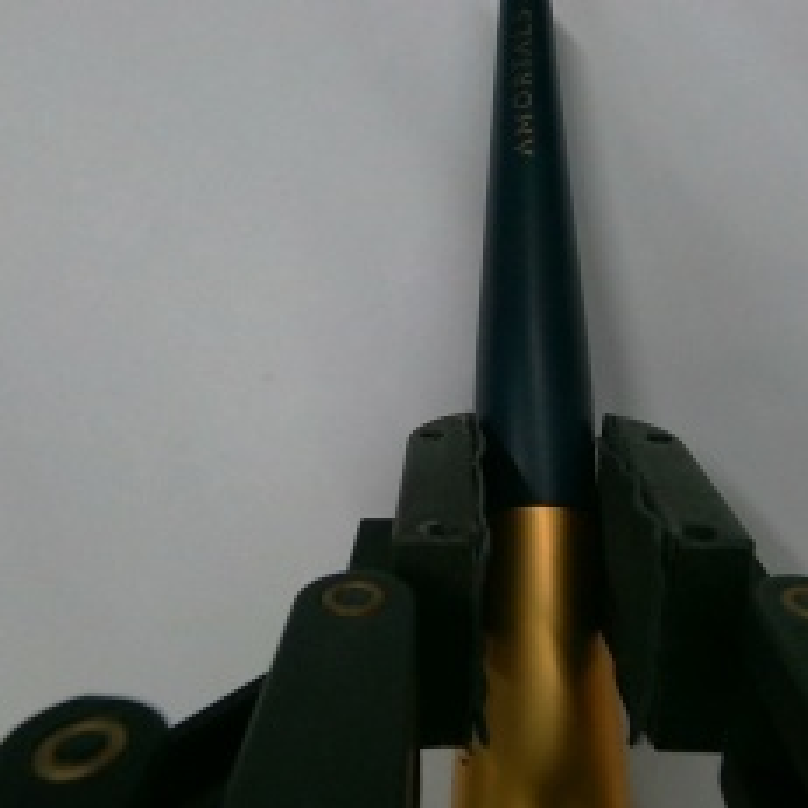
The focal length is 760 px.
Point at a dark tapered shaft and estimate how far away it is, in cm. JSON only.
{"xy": [529, 334], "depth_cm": 9.4}
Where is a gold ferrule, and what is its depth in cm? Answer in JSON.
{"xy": [540, 778], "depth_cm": 7.4}
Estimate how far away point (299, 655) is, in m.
0.059
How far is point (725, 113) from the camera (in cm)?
13.8
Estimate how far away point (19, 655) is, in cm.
12.5
